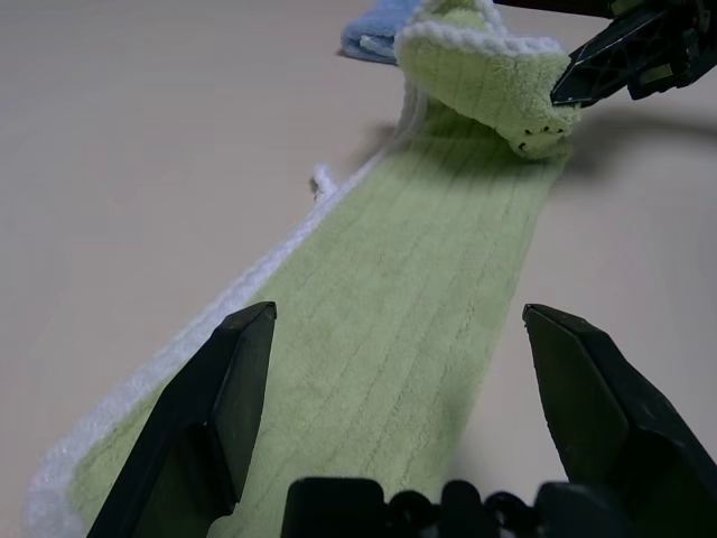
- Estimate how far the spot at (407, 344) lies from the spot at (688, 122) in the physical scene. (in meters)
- 0.330 meters
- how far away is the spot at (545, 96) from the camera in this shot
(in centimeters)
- 23.5 centimeters
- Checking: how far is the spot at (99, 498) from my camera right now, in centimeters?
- 13.9 centimeters
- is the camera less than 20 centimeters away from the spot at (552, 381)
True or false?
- True
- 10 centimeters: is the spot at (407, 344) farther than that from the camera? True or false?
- True
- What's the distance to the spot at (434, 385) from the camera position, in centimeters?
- 17.5 centimeters
